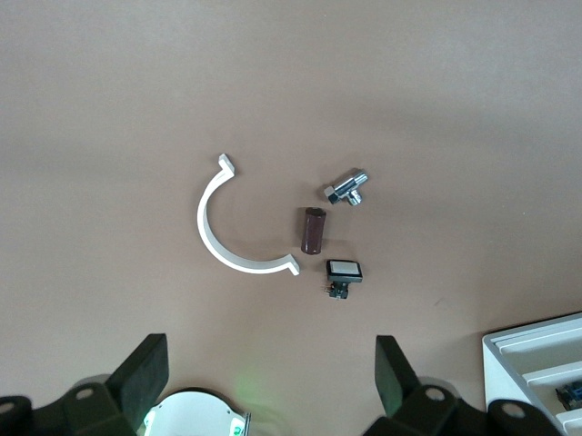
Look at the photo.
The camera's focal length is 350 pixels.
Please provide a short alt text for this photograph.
Several small parts lie on a plain beige surface in front of a gripper, with a white tray at the right edge.
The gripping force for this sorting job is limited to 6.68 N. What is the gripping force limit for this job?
6.68 N
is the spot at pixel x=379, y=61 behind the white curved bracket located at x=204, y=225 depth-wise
nope
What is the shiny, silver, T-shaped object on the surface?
A metal fitting
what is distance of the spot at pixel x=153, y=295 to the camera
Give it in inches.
21.6
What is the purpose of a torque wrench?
A torque wrench is used to tighten a fastener to a specified torque.
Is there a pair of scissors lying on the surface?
No, there is no pair of scissors in view.
